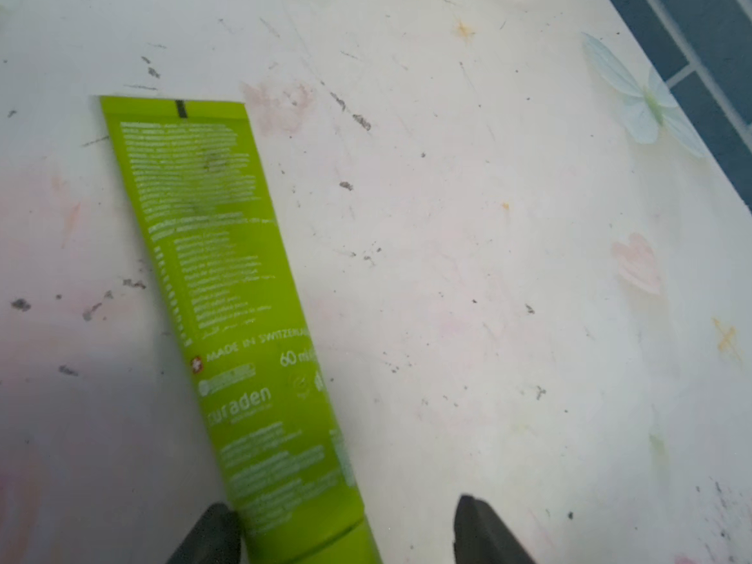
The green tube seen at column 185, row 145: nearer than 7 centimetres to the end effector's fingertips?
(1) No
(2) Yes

1

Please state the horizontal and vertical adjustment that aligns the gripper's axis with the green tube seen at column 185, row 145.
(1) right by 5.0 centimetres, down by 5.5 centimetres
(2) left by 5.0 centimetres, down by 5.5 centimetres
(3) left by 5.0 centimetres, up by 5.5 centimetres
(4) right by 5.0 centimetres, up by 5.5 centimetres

3

